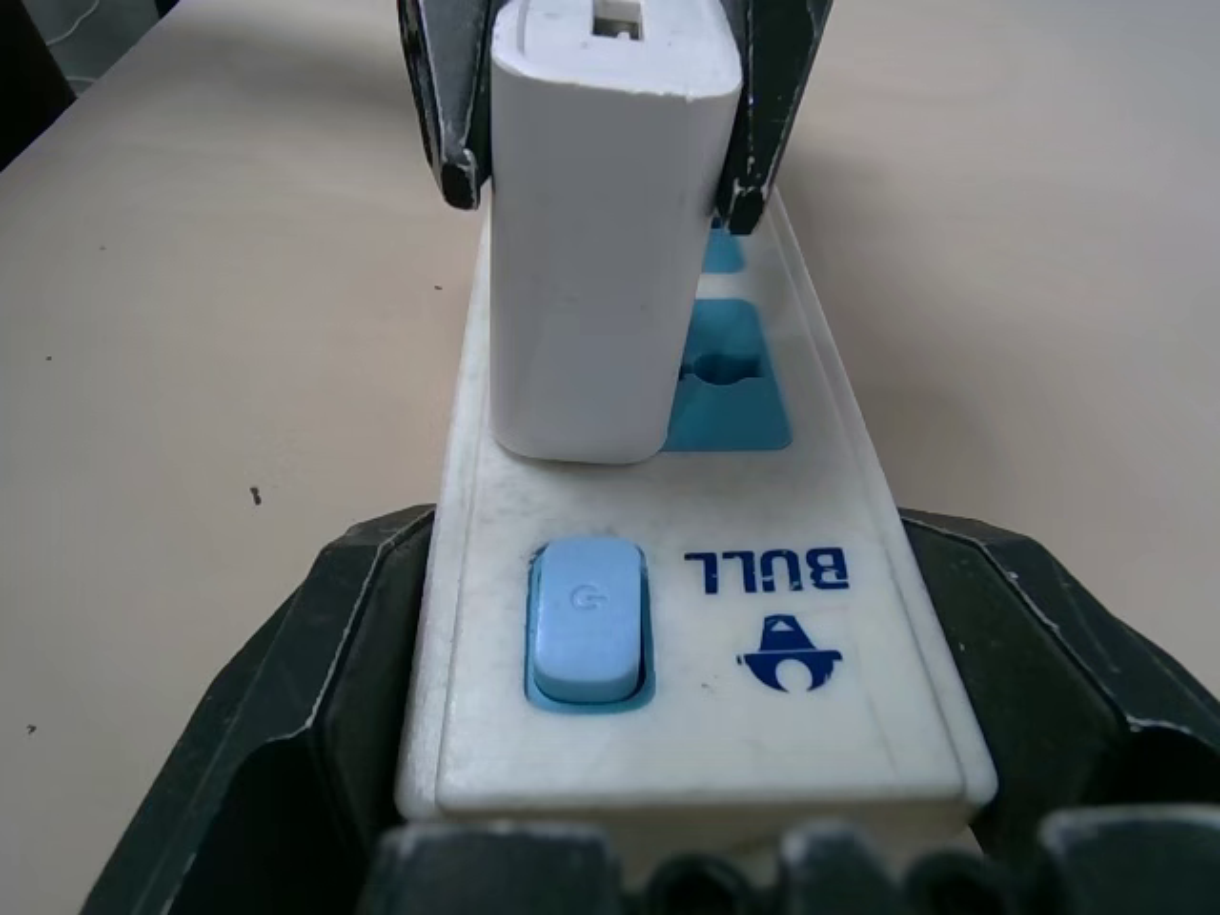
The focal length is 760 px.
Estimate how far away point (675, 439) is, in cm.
9.3
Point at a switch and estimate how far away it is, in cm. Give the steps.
Pixel: (586, 622)
Edges: (587, 538), (587, 702)
Size in pixels = 702 - 538 = 164 px
Physical size ≈ 1.7 cm
Depth = focal length · physical size / size in pixels = 760 · 1.7 / 164 = 7.9 cm
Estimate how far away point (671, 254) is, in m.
0.072
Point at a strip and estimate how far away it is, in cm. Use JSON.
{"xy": [668, 630], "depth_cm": 7.5}
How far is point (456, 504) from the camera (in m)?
0.085
